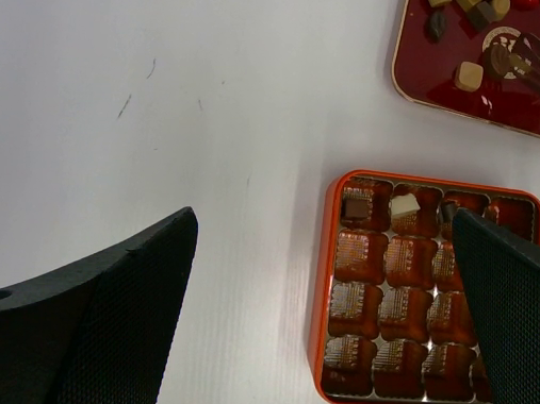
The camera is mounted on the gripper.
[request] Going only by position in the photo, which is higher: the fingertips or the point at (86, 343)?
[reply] In the photo, the fingertips appear higher than the point at (86, 343).
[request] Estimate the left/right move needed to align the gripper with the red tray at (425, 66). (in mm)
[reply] 96 millimetres right or so.
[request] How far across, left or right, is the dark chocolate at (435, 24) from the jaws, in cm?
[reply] 10.5 centimetres right, approximately.
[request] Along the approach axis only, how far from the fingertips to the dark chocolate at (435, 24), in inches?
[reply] Still 11.2 inches.
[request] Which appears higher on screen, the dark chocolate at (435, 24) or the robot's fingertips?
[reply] In the image, the dark chocolate at (435, 24) appears higher than the robot's fingertips.
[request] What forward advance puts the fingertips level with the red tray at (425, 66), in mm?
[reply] It's 257 millimetres.
